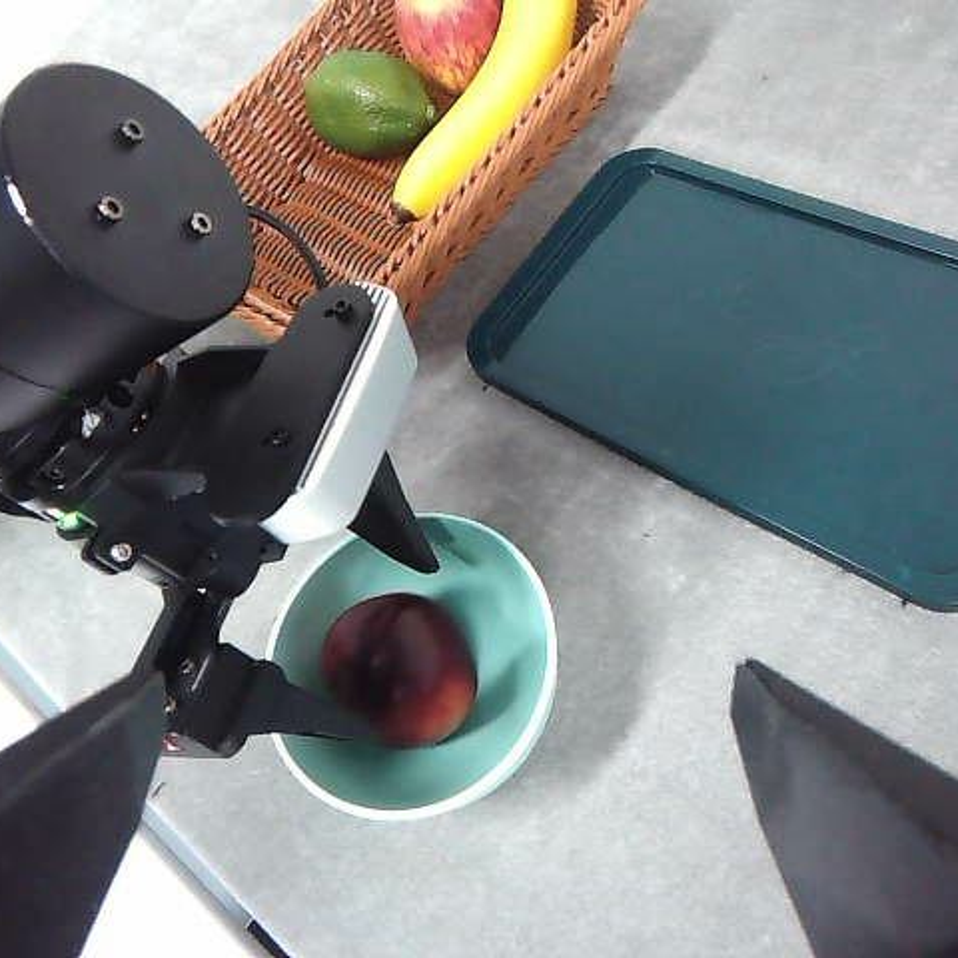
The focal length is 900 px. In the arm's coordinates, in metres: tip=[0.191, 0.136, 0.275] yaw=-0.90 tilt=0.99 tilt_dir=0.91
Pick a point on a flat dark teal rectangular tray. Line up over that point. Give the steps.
Flat dark teal rectangular tray: pixel (793, 360)
Where the gripper would land: (683, 923)
Gap right in the image ~ 0.081 m
Gap up in the image ~ 0.226 m
Image right, in the arm's axes = (cos(yaw), sin(yaw)) = (cos(-0.90), sin(-0.90)) = (0.622, -0.783)
Image up, in the arm's axes = (-sin(yaw), cos(yaw)) = (0.783, 0.622)
Move = gap right * image right + gap up * image up = 0.081 * (0.622, -0.783) + 0.226 * (0.783, 0.622) = (0.227, 0.077) m
New position = tip + move = (0.191, 0.136) + (0.227, 0.077) = (0.418, 0.213) m
Length of the move = sqrt(0.227**2 + 0.077**2) = 0.240 m
Already lined up (within 0.02 m)? 0.240 >= 0.02, so no
